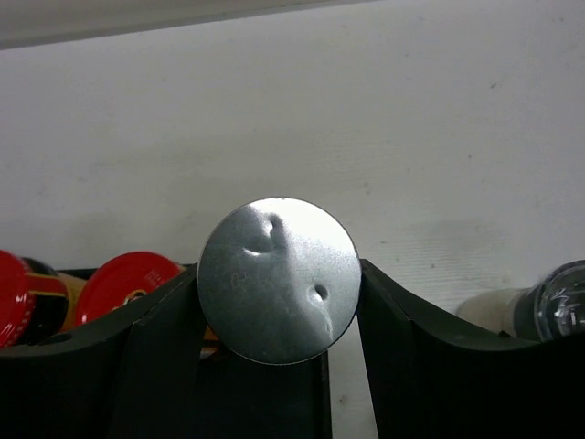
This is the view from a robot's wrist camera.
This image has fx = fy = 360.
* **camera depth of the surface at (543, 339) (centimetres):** 17.5
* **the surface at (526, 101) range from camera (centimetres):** 36.4
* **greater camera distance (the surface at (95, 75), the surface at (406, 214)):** surface at (95, 75)
